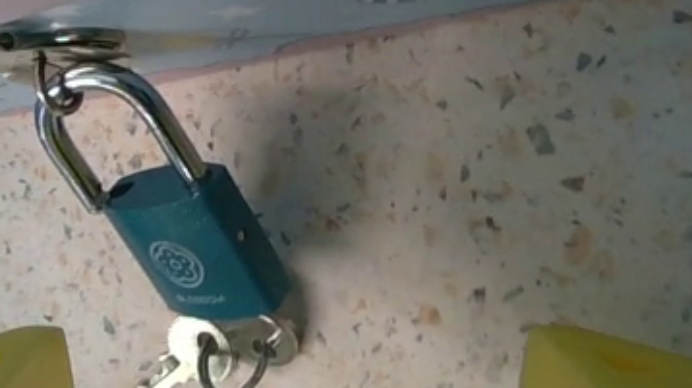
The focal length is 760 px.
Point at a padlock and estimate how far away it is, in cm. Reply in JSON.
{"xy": [184, 219], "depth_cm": 11.2}
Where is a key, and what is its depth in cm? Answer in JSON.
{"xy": [174, 369], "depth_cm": 14.3}
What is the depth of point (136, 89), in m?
0.106
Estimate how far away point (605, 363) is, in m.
0.078
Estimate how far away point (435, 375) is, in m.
0.116
